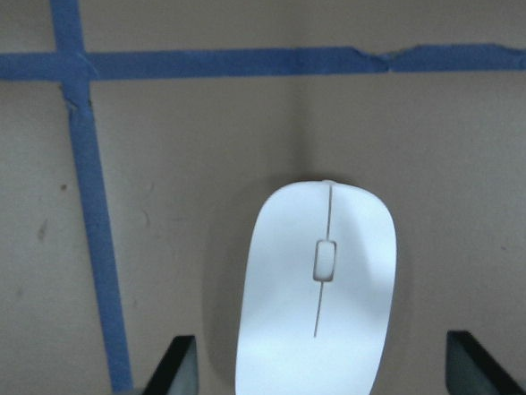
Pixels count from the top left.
Give me the in-plane correction for aiming the gripper at the mouse located at column 318, row 291. Answer in a sentence. Move 0 mm left and 19 mm up.
